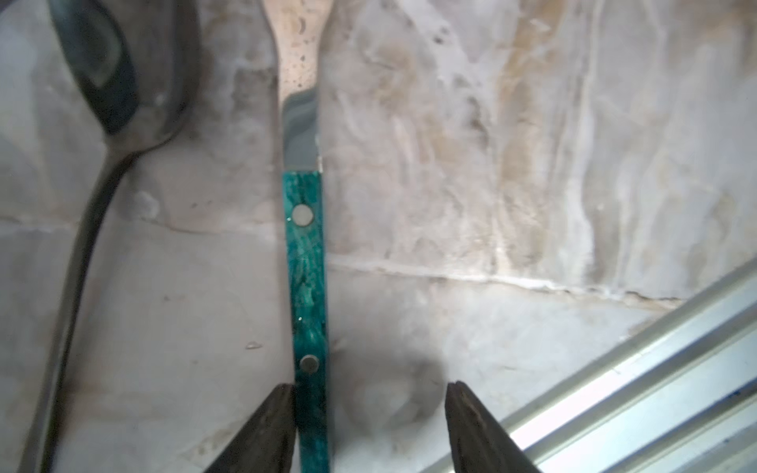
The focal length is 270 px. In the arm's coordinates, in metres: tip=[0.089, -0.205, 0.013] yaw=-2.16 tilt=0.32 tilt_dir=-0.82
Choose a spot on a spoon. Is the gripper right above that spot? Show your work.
Spoon: at (102, 81)
Going straight down, the gripper lands at: (373, 388)
Gap right in the picture ≈ -0.071 m
Gap up in the picture ≈ 0.095 m
Picture right, in the arm's axes = (cos(yaw), sin(yaw)) = (cos(-2.16), sin(-2.16)) = (-0.556, -0.831)
Picture up, in the arm's axes = (-sin(yaw), cos(yaw)) = (0.831, -0.556)
Move = gap right × picture right + gap up × picture up = -0.071 × (-0.556, -0.831) + 0.095 × (0.831, -0.556) = (0.118, 0.006) m
New position = tip + move = (0.089, -0.205) + (0.118, 0.006) = (0.207, -0.199) m
Distance to move = √(0.118² + 0.006²) = 0.118 m
Lined up (within 0.02 m)? 0.118 ≥ 0.02, so no
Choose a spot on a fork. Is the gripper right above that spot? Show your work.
Fork: at (306, 265)
Going straight down, the gripper lands at: (373, 388)
Gap right in the picture ≈ -0.021 m
Gap up in the picture ≈ 0.046 m
Picture right, in the arm's axes = (cos(yaw), sin(yaw)) = (cos(-2.16), sin(-2.16)) = (-0.556, -0.831)
Picture up, in the arm's axes = (-sin(yaw), cos(yaw)) = (0.831, -0.556)
Move = gap right × picture right + gap up × picture up = -0.021 × (-0.556, -0.831) + 0.046 × (0.831, -0.556) = (0.050, -0.008) m
New position = tip + move = (0.089, -0.205) + (0.050, -0.008) = (0.139, -0.213) m
Distance to move = √(0.050² + (-0.008)²) = 0.051 m
Lined up (within 0.02 m)? 0.051 ≥ 0.02, so no
